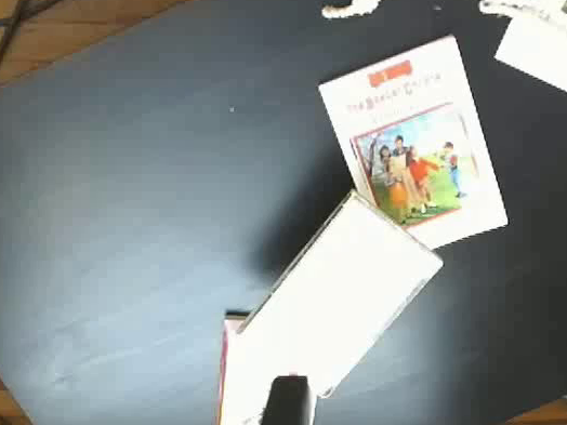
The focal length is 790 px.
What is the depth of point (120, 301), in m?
0.817
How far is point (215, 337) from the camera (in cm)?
84.7
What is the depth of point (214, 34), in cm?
72.1
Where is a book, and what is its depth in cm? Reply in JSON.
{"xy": [403, 111], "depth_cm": 76.5}
